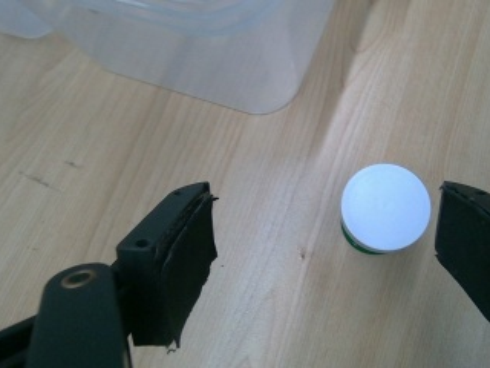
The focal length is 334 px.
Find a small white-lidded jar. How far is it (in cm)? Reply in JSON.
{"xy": [384, 207], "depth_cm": 15.1}
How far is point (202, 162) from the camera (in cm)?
22.9
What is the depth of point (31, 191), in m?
0.24
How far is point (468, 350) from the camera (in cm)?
17.9
